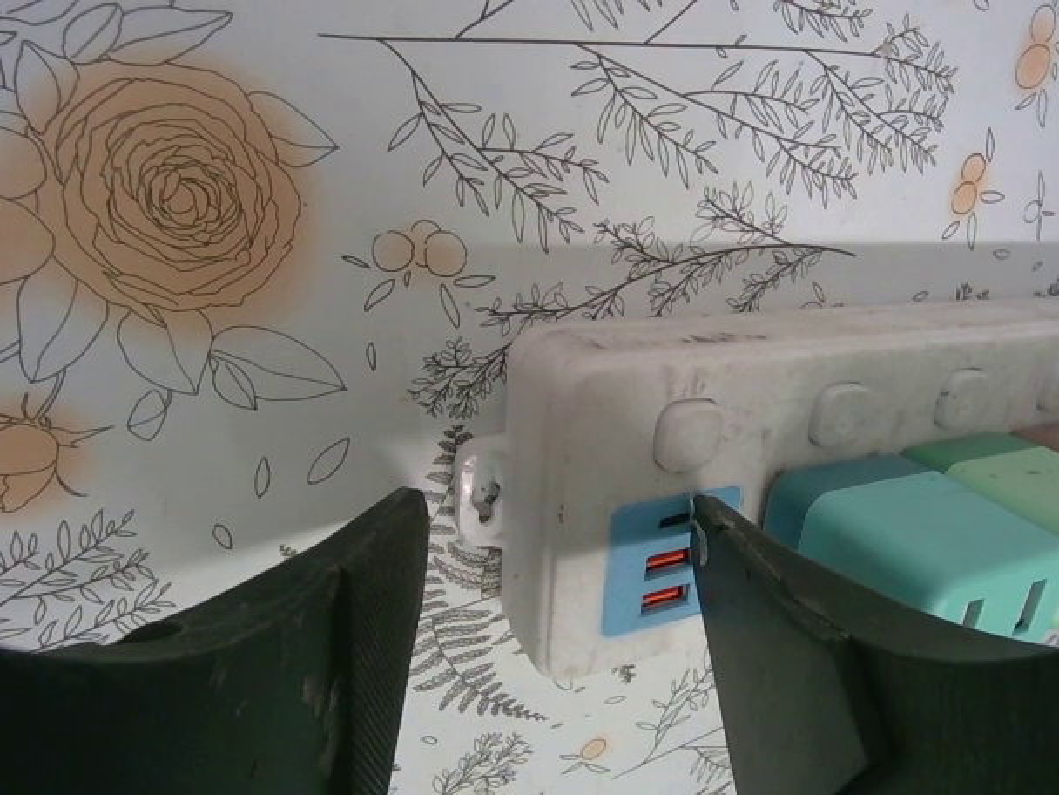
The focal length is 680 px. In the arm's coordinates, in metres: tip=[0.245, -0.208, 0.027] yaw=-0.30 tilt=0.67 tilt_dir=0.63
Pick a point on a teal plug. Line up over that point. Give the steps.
Teal plug: at (915, 539)
Spot straight below the gripper: (556, 505)
Gap right in the picture ≈ 0.054 m
Gap up in the picture ≈ 0.003 m
Picture right, in the arm's axes = (cos(yaw), sin(yaw)) = (cos(-0.30), sin(-0.30)) = (0.955, -0.296)
Picture up, in the arm's axes = (-sin(yaw), cos(yaw)) = (0.296, 0.955)
Move = gap right * picture right + gap up * picture up = 0.054 * (0.955, -0.296) + 0.003 * (0.296, 0.955) = (0.052, -0.013) m
New position = tip + move = (0.245, -0.208) + (0.052, -0.013) = (0.297, -0.221) m
Distance to move = sqrt(0.052^2 + (-0.013)^2) = 0.054 m
Lined up to begin with (within 0.02 m)? 0.054 >= 0.02, so no
